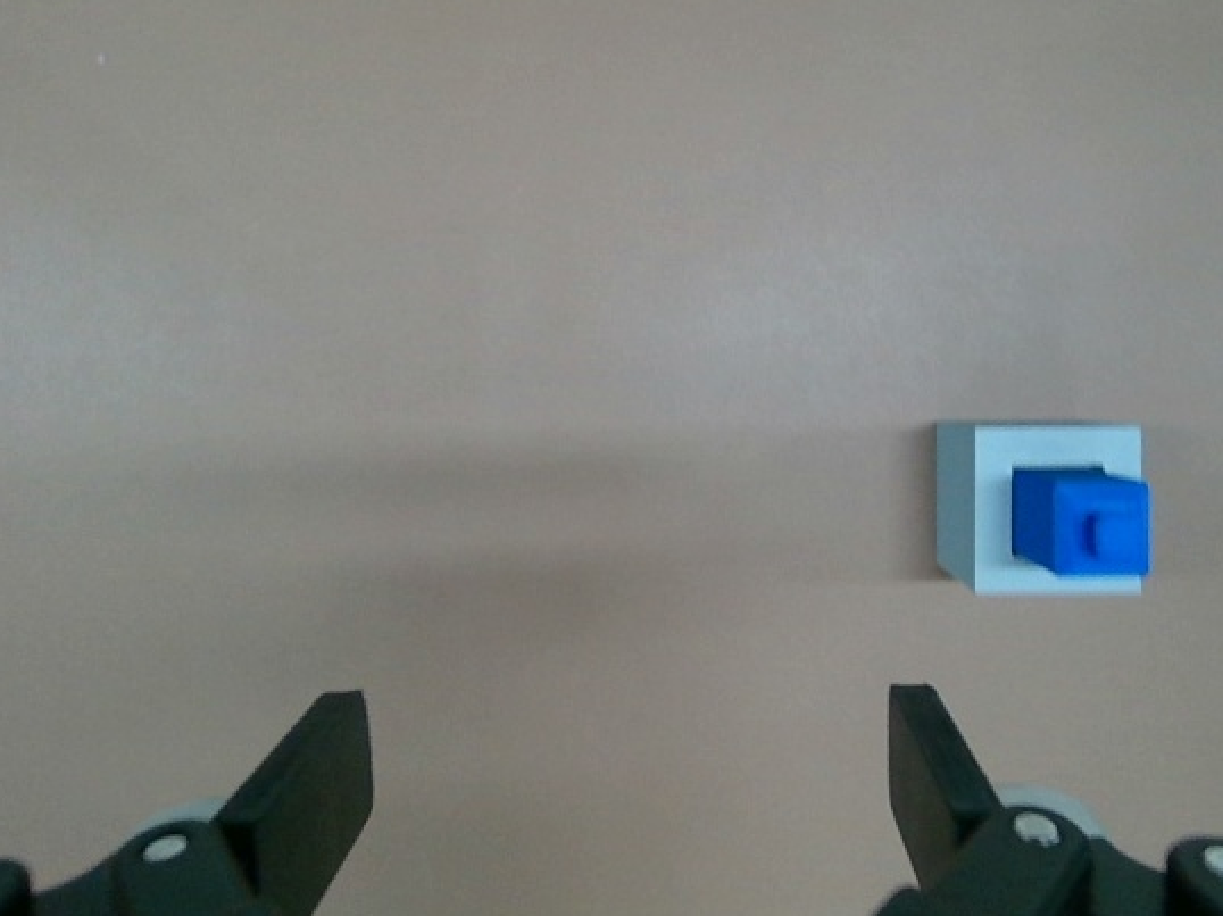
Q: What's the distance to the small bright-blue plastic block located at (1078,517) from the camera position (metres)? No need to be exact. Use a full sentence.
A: The scene depth at the small bright-blue plastic block located at (1078,517) is 0.42 meters.
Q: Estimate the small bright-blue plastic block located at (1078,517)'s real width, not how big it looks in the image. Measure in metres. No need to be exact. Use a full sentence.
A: The breadth of the small bright-blue plastic block located at (1078,517) is about 0.07 meters.
